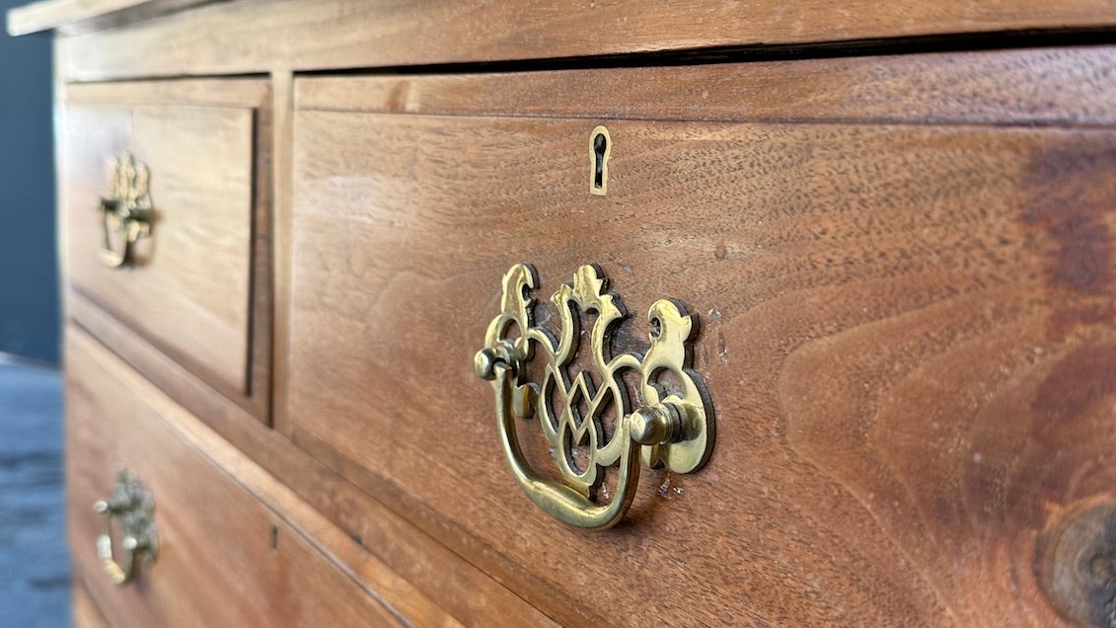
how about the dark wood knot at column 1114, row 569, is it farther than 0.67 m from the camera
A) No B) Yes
A) No
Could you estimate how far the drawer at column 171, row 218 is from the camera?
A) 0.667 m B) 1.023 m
A) 0.667 m
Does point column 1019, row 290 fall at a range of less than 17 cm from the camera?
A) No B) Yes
A) No
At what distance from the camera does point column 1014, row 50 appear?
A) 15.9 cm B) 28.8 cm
B) 28.8 cm
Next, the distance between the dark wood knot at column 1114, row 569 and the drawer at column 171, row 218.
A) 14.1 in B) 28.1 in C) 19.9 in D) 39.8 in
C) 19.9 in
